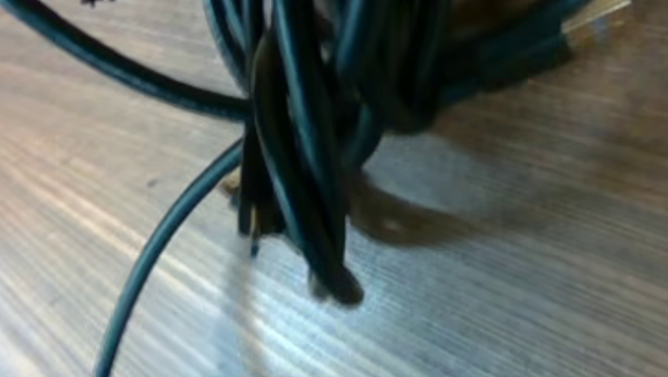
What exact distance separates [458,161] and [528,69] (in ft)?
0.087

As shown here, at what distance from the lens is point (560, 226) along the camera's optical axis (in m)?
0.129

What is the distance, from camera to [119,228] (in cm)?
24.4

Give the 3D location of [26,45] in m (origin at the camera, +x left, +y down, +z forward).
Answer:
(0.137, -0.063, 0.273)

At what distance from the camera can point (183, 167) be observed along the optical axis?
0.211 meters

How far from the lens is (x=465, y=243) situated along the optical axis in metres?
0.144

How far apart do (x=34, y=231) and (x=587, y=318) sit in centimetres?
26.3

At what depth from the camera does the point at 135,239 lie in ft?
0.777

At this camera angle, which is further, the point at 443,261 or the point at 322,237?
the point at 443,261

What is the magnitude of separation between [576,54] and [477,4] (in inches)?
1.01

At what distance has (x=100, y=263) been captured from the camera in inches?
10.14

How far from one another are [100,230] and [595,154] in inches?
7.98

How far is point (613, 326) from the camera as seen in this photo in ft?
0.404

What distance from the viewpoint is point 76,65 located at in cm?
24.7

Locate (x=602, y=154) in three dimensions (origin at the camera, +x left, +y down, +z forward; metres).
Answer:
(-0.055, -0.007, 0.121)

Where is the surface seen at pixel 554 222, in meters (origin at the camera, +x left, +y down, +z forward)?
(-0.048, 0.008, 0.129)

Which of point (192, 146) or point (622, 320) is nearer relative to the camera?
point (622, 320)

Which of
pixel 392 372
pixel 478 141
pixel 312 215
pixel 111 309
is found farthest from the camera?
pixel 111 309

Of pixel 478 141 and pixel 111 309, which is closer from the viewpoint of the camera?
pixel 478 141

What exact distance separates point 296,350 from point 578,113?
110 mm

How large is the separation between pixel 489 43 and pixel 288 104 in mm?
49

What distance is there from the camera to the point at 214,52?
0.193 metres

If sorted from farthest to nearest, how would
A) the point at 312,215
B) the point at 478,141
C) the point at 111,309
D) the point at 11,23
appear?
the point at 11,23, the point at 111,309, the point at 478,141, the point at 312,215
